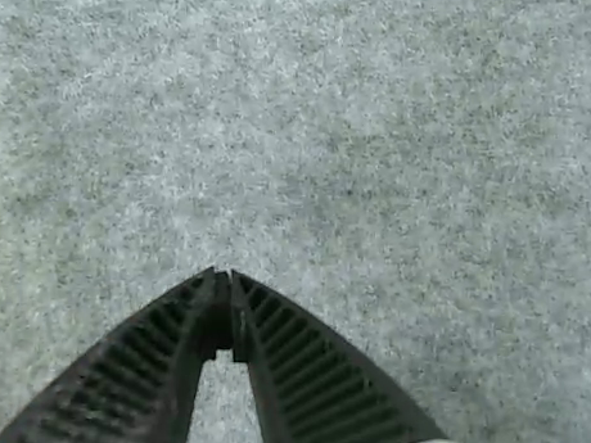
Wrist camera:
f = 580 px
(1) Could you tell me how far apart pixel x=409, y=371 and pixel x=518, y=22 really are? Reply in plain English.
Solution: The distance from pixel x=409, y=371 to pixel x=518, y=22 is 0.130 m.
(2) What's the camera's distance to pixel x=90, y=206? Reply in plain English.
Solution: In camera coordinates, pixel x=90, y=206 has a depth of 0.190 m.
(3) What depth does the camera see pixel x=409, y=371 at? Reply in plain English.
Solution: Along the camera's viewing axis, pixel x=409, y=371 is 0.191 m out.
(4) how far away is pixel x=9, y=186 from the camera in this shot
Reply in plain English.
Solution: Along the camera's viewing axis, pixel x=9, y=186 is 0.188 m out.
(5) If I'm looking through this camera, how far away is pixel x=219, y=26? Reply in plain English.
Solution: By my estimate, pixel x=219, y=26 is 0.205 m from the camera.
